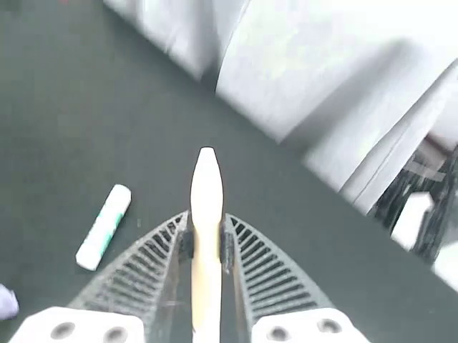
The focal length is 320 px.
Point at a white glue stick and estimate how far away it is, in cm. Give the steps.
Location: (89, 254)
Endpoints: (83, 266), (124, 186)
Apparent span = √((124 − 83)² + (266 − 186)²) = 90 px
Physical span ≈ 9.5 cm
Depth = focal length × physical span / apparent span = 320 × 9.5 / 90 = 33.8 cm
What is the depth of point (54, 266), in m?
0.325
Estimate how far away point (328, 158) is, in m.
0.475
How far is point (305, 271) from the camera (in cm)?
38.3
